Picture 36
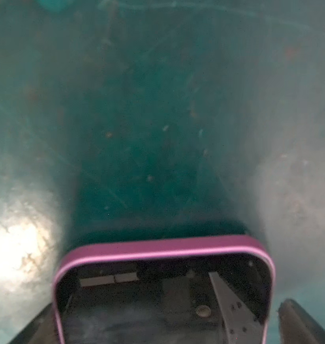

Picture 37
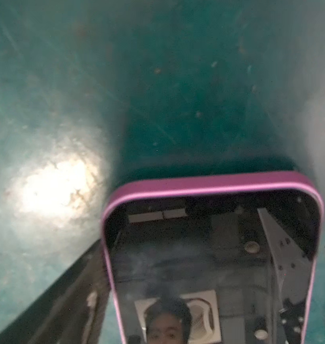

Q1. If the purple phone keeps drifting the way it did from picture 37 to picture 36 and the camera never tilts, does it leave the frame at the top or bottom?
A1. Bottom.

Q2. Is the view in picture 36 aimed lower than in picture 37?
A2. No.

